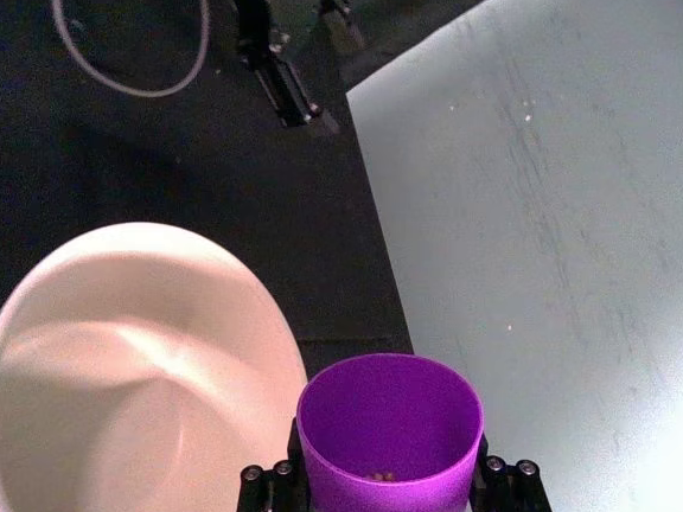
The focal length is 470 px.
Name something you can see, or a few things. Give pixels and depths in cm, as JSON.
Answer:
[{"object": "bowl", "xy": [129, 368], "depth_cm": 22.5}, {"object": "cup", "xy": [389, 426], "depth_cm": 16.4}]

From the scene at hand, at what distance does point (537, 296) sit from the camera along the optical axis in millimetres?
724

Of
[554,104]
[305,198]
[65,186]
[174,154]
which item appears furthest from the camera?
[554,104]

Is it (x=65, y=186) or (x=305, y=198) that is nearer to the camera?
(x=65, y=186)

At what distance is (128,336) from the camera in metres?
0.225

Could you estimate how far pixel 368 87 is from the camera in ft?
3.149

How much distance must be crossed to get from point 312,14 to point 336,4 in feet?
0.124

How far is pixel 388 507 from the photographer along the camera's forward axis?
0.391 ft

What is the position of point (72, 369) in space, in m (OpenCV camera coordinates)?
(-0.116, 0.049, 0.202)

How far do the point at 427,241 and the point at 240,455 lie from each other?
0.666 m

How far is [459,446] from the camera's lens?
0.150 metres

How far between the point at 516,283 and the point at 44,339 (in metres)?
0.685

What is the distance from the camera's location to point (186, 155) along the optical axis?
1.068ft

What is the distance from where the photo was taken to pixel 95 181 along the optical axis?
257mm

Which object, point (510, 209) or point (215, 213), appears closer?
point (215, 213)

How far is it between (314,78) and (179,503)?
470 millimetres

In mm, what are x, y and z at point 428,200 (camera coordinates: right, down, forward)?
(159, -100, 850)

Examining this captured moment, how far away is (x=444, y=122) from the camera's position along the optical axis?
854 mm
